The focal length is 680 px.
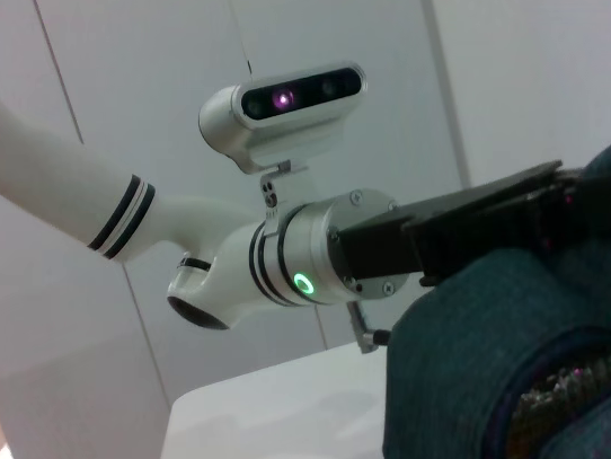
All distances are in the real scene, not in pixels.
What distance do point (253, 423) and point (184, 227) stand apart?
0.554ft

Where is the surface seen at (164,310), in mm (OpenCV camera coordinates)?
(-292, 168, 1415)

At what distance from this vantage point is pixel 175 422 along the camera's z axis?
57.7 cm

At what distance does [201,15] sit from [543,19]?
67.3 cm

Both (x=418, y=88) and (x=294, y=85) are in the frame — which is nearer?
(x=294, y=85)

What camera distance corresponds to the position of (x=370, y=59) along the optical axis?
1331mm

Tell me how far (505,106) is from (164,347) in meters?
0.832

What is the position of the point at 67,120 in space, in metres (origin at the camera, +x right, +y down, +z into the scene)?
(-0.465, -0.214, 1.355)

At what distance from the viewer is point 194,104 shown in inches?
53.22

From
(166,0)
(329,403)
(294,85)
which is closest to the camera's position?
(294,85)

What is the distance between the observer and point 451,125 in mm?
1353

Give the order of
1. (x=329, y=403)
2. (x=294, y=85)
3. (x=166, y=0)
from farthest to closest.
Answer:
(x=166, y=0)
(x=329, y=403)
(x=294, y=85)

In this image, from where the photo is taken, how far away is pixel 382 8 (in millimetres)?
1311

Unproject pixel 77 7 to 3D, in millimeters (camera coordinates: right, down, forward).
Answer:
(-430, -419, 1312)

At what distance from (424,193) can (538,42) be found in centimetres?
50.6

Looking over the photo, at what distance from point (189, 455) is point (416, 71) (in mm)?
1003

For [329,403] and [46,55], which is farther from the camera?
[46,55]

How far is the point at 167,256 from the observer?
1.394 m

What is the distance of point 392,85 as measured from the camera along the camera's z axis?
52.85 inches

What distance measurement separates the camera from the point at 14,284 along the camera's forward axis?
1.391 metres

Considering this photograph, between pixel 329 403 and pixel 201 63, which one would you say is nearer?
pixel 329 403

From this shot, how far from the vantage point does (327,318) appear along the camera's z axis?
56.04 inches

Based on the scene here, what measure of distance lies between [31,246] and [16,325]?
0.168m
